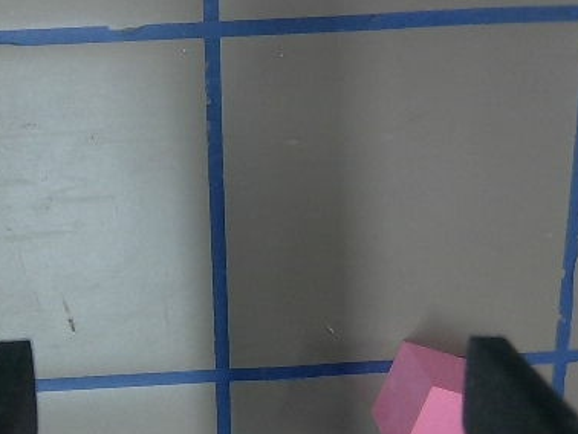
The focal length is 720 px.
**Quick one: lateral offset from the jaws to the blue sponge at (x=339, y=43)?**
not visible

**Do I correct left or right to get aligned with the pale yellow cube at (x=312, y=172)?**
pale yellow cube not found

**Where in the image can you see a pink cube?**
(x=430, y=430)

